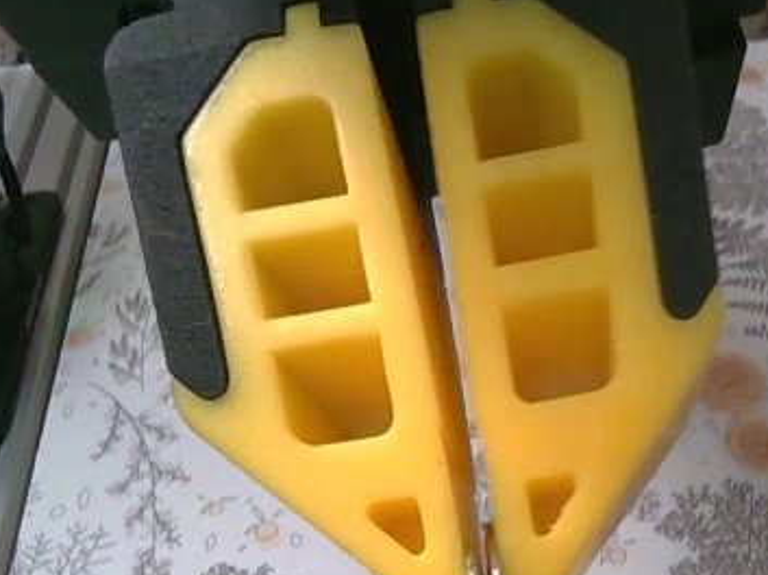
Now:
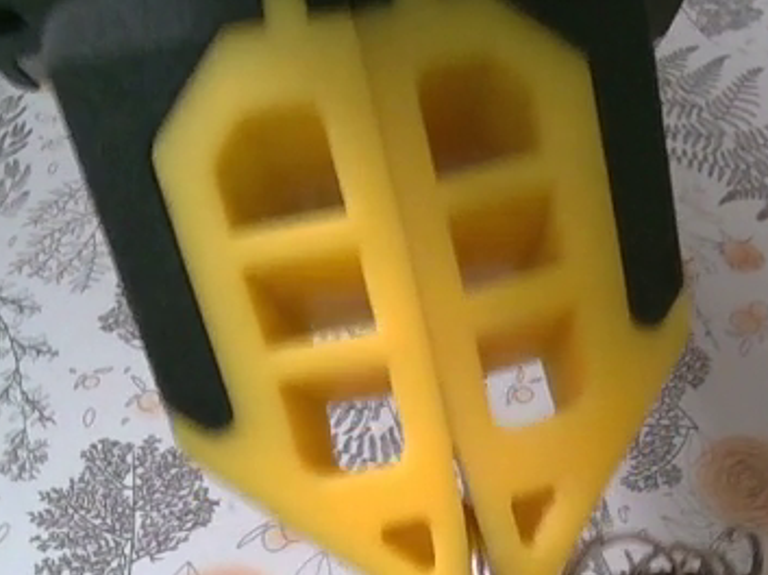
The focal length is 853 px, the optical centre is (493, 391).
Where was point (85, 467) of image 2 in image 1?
out of view
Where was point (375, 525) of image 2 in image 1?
moved
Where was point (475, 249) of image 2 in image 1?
moved
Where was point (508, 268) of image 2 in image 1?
moved
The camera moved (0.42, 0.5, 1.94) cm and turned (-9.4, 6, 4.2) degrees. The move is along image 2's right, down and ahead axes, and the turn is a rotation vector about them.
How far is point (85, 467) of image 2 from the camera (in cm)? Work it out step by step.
Same point in image 1: out of view, so can't triangulate
Depth by eye ≈ 30.8 cm
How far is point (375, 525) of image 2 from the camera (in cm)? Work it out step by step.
Same point in image 1: it moved, so can't triangulate
Depth by eye ≈ 8.3 cm
